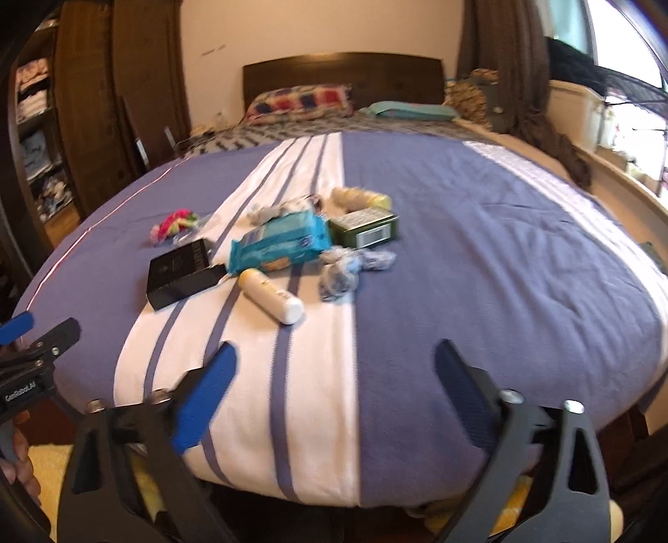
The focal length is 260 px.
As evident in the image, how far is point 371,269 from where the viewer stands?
218 millimetres

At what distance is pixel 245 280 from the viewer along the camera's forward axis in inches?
7.85

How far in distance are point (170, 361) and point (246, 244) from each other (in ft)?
0.409

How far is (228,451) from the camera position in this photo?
0.423ft

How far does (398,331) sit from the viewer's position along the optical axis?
16.7cm

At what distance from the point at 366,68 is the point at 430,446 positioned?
6.573 ft

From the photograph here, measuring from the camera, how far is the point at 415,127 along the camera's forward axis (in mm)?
1005

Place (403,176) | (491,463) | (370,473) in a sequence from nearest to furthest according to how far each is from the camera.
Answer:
1. (491,463)
2. (370,473)
3. (403,176)

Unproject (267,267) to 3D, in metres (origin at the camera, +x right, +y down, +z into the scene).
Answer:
(-0.057, -0.007, 0.220)

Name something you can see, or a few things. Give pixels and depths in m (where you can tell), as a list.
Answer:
- blue wipes pack (282,241): 0.215 m
- green box (365,227): 0.228 m
- black box (180,272): 0.210 m
- window sill (616,169)
- yellow cap (247,277): 0.199 m

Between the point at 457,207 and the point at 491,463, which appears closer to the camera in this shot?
the point at 491,463

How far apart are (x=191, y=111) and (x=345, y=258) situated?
230.3cm

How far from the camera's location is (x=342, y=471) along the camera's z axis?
123 mm

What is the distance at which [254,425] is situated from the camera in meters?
0.133

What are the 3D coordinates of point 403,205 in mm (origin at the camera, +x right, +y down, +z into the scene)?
(92, -90, 318)

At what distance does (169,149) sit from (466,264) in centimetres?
198.7

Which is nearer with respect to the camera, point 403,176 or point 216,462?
point 216,462

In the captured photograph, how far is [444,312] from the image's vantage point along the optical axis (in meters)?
0.174
